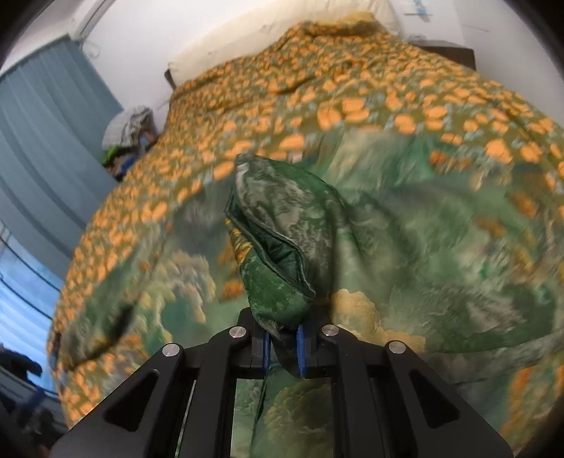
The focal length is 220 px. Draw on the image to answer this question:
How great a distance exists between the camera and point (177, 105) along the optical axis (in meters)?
1.24

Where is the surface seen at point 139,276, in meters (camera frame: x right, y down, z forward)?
(-0.226, 0.069, 0.284)

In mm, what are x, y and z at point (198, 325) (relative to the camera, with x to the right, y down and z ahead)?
(-90, 99, 206)

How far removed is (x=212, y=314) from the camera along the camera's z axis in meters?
0.21

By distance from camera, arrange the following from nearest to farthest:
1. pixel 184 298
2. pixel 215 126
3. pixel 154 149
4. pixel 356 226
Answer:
pixel 356 226
pixel 184 298
pixel 215 126
pixel 154 149

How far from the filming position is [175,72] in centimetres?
117.9

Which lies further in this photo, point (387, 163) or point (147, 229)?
point (147, 229)

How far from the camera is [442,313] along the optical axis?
0.353ft

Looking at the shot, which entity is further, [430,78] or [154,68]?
[154,68]

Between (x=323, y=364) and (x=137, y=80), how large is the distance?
234.9cm

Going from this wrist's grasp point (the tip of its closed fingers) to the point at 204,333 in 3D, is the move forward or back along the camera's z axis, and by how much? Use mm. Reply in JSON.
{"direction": "forward", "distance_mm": 69}

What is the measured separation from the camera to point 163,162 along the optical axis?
77.0 centimetres

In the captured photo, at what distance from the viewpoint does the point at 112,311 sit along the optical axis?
25.5cm

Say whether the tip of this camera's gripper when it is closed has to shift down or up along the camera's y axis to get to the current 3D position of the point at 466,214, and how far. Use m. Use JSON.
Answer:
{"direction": "up", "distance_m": 0.051}

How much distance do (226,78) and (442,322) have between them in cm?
142.6

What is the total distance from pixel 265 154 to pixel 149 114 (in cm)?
202.9

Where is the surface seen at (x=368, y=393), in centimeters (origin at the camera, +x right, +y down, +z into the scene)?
(2.4, 4.5, 4.4)

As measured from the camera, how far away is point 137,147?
1604 mm

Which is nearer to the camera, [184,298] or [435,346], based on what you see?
[435,346]

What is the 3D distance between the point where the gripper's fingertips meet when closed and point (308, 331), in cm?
5.2

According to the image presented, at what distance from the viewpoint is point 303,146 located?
36.6cm

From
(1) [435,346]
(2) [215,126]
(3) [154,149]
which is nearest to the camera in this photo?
(1) [435,346]

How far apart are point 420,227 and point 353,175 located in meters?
0.11

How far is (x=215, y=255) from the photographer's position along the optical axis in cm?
25.8

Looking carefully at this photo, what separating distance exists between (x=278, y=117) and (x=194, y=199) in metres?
0.33

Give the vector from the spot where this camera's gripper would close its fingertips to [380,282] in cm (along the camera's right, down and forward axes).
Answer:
(7.0, -0.1, 1.3)

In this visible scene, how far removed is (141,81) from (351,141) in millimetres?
2150
